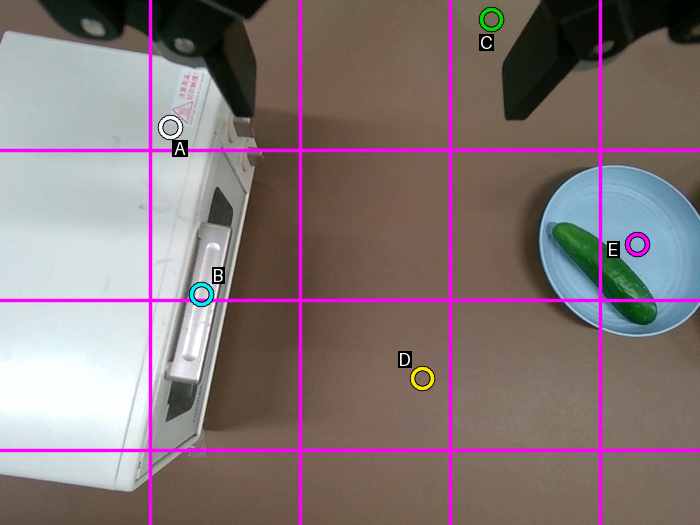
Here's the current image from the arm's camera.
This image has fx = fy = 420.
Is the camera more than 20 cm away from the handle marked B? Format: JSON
{"result": true}
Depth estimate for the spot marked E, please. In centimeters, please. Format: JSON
{"result_cm": 56.4}
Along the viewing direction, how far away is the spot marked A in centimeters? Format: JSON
{"result_cm": 36.1}
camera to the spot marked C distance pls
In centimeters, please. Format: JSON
{"result_cm": 63.3}
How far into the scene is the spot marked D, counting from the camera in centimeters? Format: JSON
{"result_cm": 53.2}
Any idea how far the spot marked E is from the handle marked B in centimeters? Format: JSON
{"result_cm": 55.9}
